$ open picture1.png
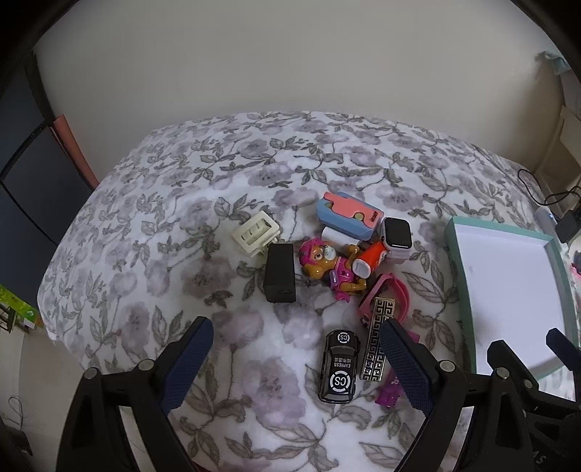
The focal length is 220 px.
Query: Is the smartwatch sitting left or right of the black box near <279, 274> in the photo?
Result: Right.
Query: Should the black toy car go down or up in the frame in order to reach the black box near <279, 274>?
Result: Up.
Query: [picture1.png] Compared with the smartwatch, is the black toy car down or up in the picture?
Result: Down.
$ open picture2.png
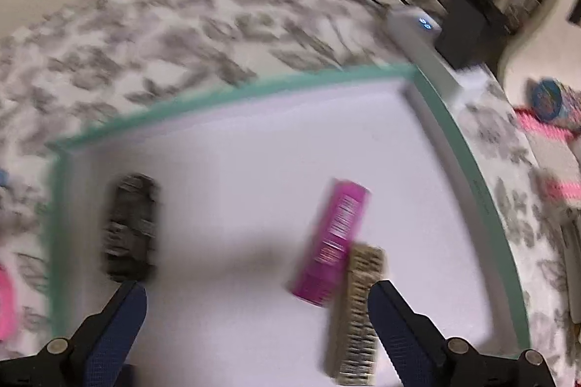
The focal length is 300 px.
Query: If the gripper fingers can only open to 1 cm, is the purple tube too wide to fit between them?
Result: Yes.
